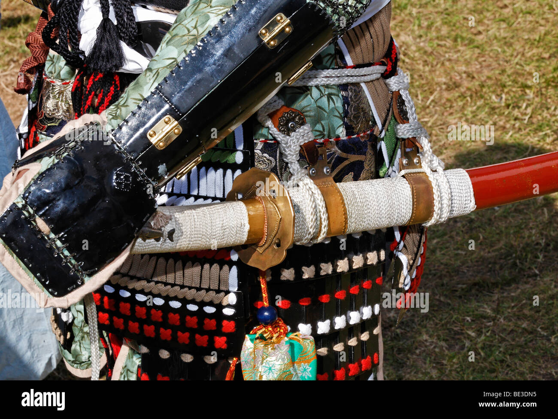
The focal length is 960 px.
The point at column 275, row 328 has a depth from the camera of 35.8 inches.
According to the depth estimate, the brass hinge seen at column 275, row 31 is 31.3 inches from the camera.
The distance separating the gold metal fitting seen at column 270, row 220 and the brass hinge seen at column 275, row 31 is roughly 6.5 inches.
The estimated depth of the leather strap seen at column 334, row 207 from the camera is 34.3 inches.
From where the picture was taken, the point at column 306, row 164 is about 35.6 inches away.
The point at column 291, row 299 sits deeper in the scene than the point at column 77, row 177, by 7.0 inches.
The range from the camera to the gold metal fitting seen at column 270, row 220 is 33.2 inches.
